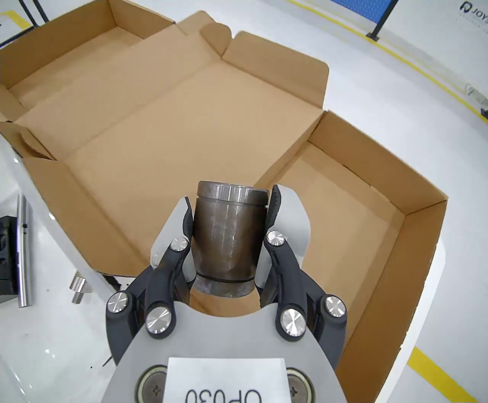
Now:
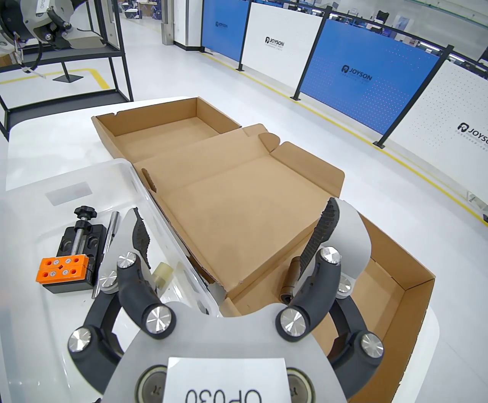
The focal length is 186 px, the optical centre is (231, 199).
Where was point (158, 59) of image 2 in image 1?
out of view
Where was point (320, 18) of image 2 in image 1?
out of view
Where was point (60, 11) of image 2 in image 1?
out of view
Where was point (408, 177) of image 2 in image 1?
[405, 73]
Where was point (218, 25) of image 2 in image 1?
out of view
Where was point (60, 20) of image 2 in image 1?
out of view
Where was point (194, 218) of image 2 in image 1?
[113, 181]
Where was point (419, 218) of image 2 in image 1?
[415, 119]
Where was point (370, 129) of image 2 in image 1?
[362, 18]
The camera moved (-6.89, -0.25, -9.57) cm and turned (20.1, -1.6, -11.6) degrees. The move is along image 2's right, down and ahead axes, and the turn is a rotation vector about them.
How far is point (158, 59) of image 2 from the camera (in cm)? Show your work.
Match in image 1: out of view, so can't triangulate
Estimated depth ≈ 336.3 cm
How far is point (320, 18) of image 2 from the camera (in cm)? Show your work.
Match in image 1: out of view, so can't triangulate
Estimated depth ≈ 224.2 cm
